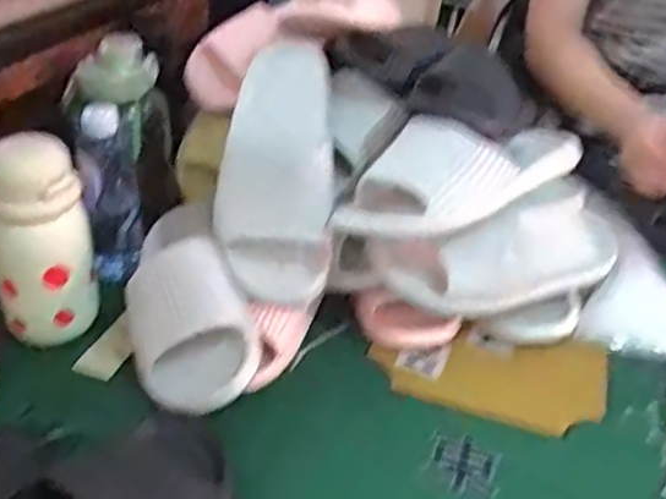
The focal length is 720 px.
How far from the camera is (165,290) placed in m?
0.645

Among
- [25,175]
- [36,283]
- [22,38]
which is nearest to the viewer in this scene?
[25,175]

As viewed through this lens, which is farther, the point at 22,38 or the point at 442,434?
the point at 22,38

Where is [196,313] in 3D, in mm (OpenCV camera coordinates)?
(-123, 58, 645)

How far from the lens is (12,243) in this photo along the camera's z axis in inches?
23.70

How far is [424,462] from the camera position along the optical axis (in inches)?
23.21

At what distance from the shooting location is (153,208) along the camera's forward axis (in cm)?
79.1

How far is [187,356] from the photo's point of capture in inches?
23.75

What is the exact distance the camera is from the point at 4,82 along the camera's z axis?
0.686m

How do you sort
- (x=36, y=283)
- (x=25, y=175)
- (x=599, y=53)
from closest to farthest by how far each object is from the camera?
(x=25, y=175), (x=36, y=283), (x=599, y=53)

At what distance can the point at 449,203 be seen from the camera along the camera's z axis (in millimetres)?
612

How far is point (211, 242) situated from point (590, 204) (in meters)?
0.480

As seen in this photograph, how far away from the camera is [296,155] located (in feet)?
2.170

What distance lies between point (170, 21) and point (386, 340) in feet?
1.706

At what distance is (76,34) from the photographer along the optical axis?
29.93 inches

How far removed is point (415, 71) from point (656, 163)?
35.6cm

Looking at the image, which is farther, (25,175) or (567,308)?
(567,308)

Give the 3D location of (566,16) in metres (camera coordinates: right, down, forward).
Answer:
(0.365, -0.366, 1.153)

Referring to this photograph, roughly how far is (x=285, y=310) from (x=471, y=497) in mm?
227

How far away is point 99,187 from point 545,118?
0.511 m

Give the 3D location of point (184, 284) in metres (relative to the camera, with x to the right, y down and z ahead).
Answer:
(-0.134, 0.031, 0.645)

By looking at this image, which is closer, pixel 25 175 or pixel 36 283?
pixel 25 175

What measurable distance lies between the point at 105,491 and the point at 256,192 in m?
0.290
